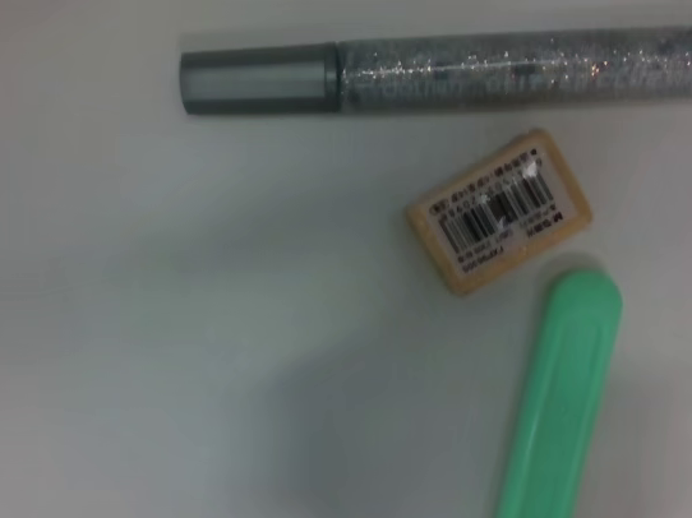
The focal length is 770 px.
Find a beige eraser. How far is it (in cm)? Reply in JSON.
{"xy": [517, 203], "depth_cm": 15.7}
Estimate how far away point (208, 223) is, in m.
0.17
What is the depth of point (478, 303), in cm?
17.1
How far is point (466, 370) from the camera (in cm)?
17.3
